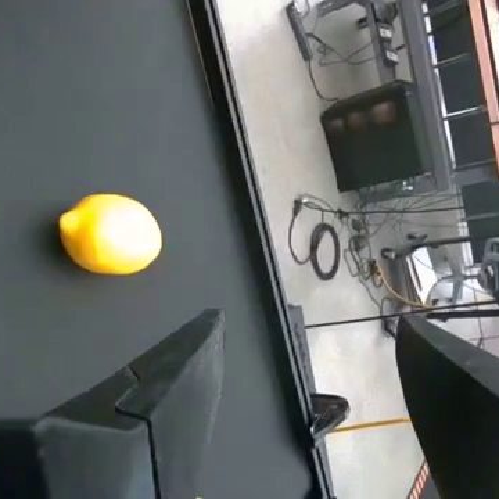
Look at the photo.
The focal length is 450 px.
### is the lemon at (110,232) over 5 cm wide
yes

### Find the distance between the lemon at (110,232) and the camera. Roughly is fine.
28 cm

